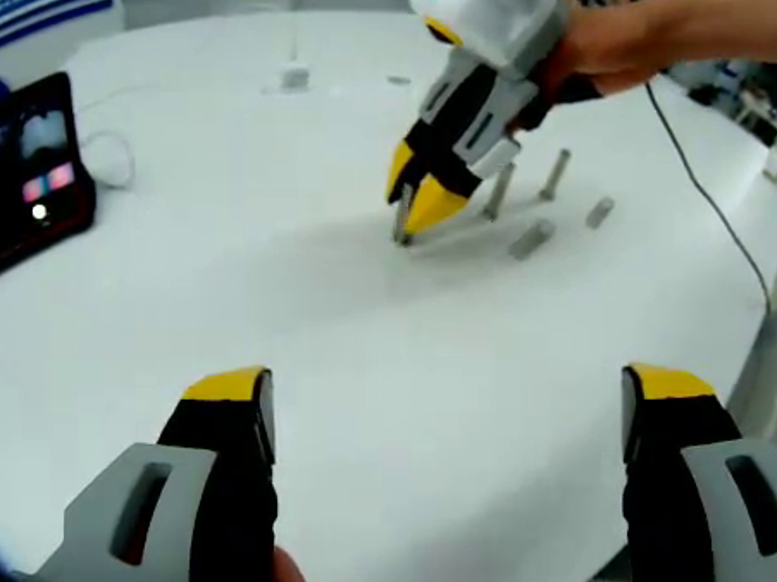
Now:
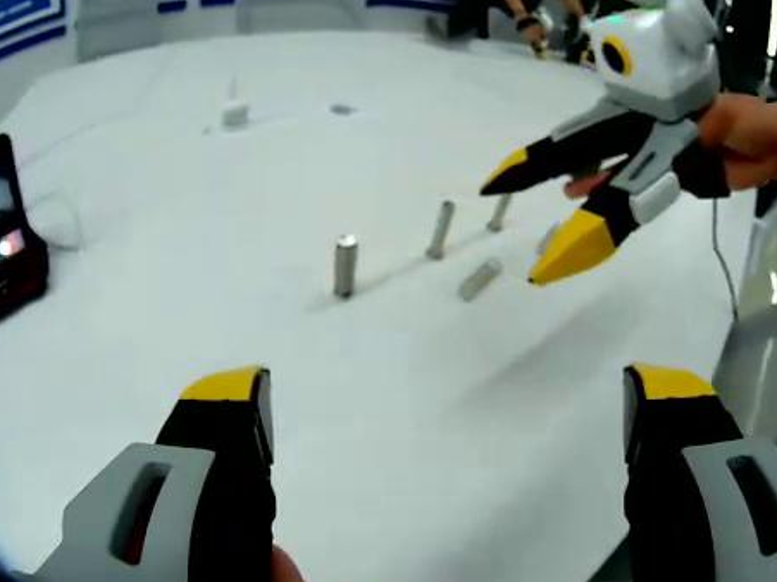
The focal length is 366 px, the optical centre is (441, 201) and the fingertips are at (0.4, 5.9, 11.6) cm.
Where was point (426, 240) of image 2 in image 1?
[483, 200]
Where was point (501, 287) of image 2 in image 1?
[552, 251]
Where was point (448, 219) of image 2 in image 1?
[506, 182]
